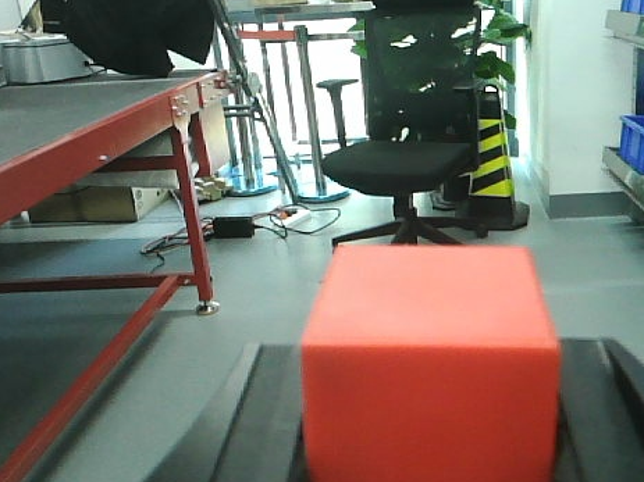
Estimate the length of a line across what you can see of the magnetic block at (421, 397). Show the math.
True span ≈ 3.1 cm
Endpoints: (302, 397), (558, 397)
Span in the image = 558 - 302 = 256 px
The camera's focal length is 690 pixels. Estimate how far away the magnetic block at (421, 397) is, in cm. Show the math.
Distance = focal length * true span / span in the image = 690 * 3.1 / 256 = 8.4 cm
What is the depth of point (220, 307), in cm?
240.7
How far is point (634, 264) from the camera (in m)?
2.510
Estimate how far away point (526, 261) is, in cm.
9.9
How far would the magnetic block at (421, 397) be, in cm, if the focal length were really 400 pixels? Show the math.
Distance = focal length * true span / span in the image = 400 * 3.1 / 256 = 4.8 cm
